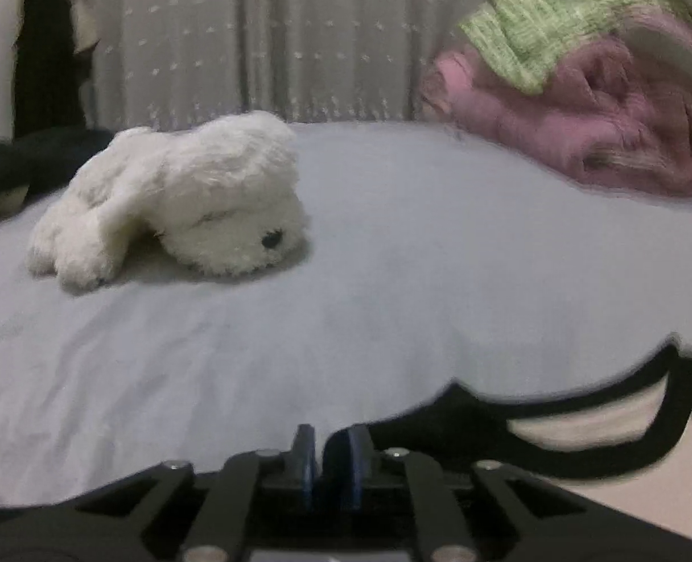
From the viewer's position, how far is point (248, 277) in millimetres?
308

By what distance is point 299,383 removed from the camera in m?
0.21

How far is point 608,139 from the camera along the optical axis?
0.64 m

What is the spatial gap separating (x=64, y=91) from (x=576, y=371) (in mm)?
2428

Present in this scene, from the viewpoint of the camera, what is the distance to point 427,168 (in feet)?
2.17

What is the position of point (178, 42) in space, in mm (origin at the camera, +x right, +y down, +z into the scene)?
(-823, -1250, 1812)

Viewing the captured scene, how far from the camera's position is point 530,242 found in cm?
39.2

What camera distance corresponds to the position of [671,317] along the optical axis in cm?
27.8

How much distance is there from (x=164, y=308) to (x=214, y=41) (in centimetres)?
207.8

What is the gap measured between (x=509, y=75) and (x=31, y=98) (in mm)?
2138

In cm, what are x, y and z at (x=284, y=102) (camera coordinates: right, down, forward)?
(-30.3, -91.7, 202.5)

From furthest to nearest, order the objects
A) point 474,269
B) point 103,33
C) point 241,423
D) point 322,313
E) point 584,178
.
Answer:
1. point 103,33
2. point 584,178
3. point 474,269
4. point 322,313
5. point 241,423

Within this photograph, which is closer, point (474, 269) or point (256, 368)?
point (256, 368)

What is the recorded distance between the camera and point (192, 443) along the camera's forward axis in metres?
0.17

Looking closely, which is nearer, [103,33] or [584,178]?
[584,178]

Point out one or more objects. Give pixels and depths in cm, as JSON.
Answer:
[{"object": "grey bedsheet", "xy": [390, 285], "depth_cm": 30.1}, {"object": "pink quilt", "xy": [612, 120], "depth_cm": 64.7}, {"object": "white plush dog", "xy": [185, 199], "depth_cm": 28.1}]

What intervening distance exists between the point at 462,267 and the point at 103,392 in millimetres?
270

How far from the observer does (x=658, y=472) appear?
0.463ft
